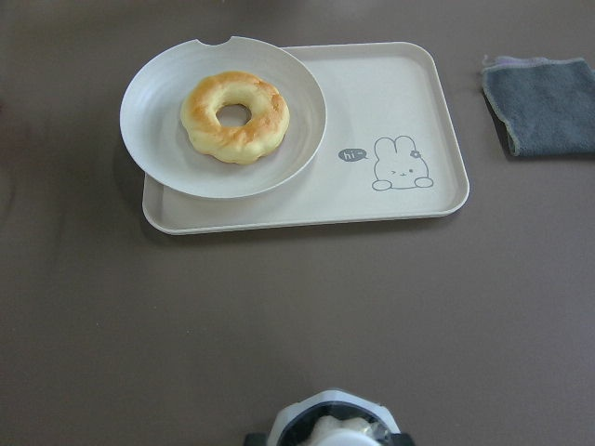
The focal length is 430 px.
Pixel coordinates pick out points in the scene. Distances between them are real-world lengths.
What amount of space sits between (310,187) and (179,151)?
0.13 metres

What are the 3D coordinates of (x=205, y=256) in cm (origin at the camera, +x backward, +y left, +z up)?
(-38.8, 8.2, -2.8)

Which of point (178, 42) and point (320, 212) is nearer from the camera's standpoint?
point (320, 212)

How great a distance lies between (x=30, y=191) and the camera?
418 millimetres

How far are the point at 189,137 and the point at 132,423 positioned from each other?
249mm

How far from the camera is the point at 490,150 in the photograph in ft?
1.44

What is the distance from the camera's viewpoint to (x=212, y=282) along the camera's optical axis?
378mm

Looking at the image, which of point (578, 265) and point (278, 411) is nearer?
point (278, 411)

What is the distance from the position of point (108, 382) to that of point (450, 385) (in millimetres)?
270

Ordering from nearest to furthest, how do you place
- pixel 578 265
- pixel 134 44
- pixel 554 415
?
pixel 554 415, pixel 578 265, pixel 134 44

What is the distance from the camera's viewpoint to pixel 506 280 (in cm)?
37.9

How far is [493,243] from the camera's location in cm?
39.4

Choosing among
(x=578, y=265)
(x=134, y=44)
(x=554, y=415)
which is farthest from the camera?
(x=134, y=44)

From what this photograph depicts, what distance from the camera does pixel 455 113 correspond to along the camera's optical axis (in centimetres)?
46.1

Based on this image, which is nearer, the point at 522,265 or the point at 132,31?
the point at 522,265

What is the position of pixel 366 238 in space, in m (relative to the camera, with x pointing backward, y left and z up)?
(-0.397, -0.063, -0.012)

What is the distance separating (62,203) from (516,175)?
1.448ft

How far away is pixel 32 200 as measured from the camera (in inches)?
16.29

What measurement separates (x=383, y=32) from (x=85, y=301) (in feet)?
1.42

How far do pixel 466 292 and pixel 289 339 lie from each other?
15.8cm

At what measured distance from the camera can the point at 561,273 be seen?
382 millimetres

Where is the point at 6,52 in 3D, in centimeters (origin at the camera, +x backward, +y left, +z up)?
(-49.9, 33.9, 20.1)

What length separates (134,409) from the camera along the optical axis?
33.3 cm
